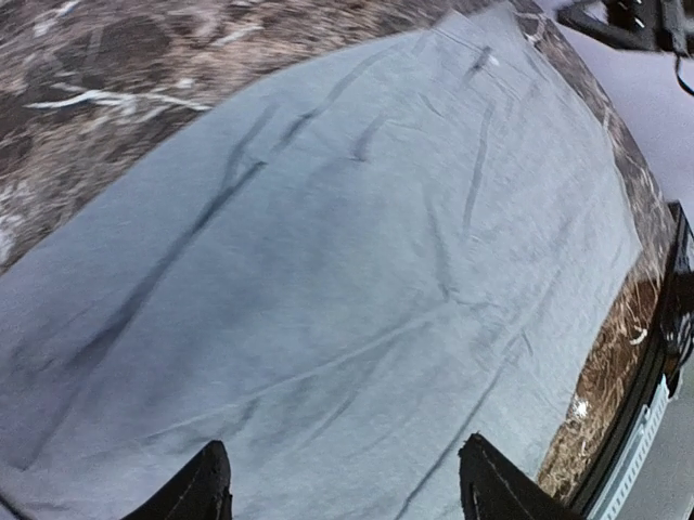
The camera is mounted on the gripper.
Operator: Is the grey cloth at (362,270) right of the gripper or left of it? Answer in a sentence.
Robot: It's right for the grey cloth.
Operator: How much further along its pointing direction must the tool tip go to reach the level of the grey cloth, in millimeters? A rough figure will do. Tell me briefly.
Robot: 140 mm more.
